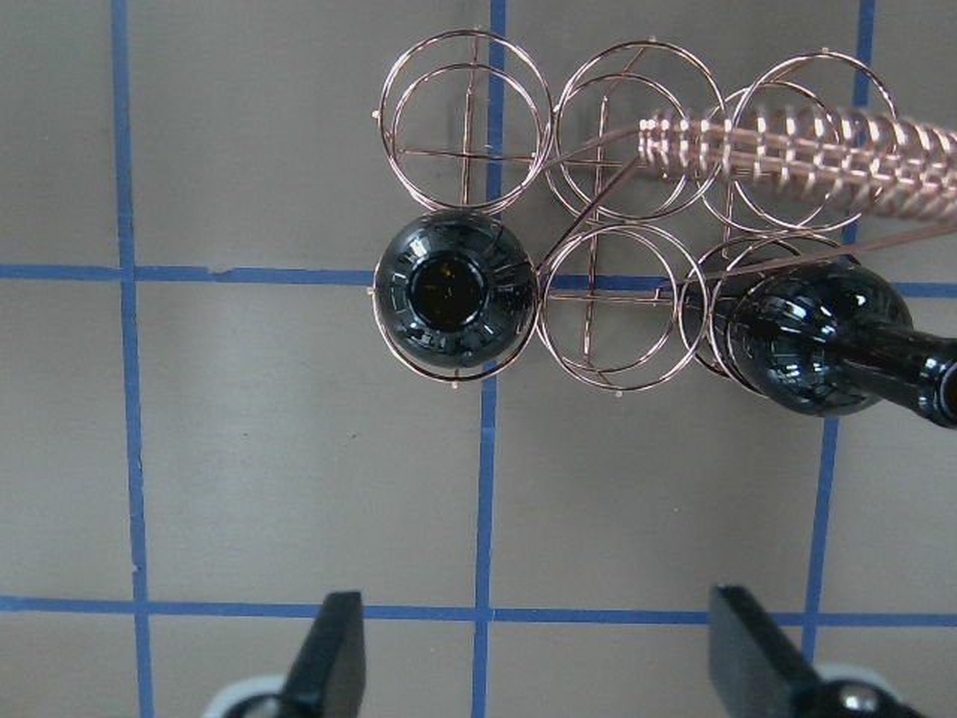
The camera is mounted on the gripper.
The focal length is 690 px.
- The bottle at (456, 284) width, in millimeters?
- 72 millimeters.
